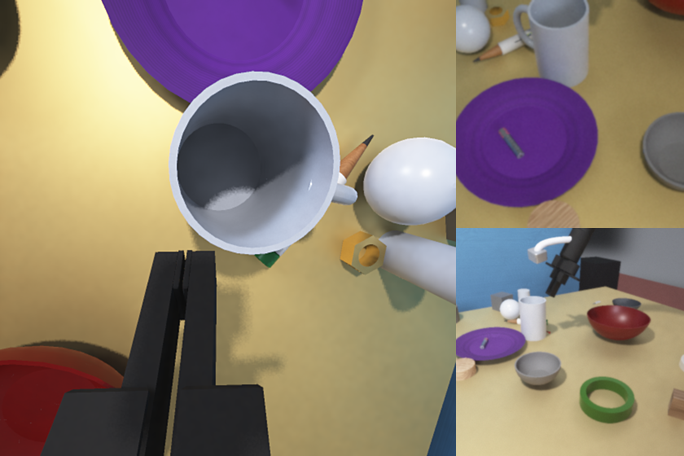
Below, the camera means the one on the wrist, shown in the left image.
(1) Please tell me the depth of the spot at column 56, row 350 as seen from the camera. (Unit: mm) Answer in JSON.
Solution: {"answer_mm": 174}
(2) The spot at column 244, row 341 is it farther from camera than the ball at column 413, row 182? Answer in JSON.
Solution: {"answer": true}
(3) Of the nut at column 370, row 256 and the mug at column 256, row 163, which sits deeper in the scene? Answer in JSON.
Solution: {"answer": "nut"}
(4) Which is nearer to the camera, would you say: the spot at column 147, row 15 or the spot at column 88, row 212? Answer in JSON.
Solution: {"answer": "spot at column 147, row 15"}
